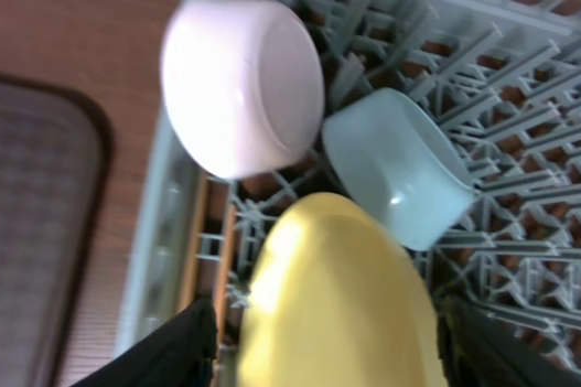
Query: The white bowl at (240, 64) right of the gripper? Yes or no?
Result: no
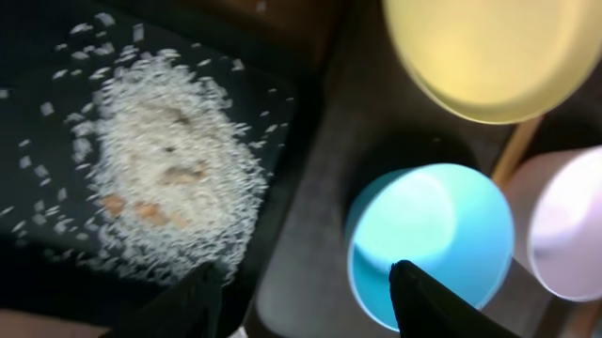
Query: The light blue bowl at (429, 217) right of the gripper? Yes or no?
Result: yes
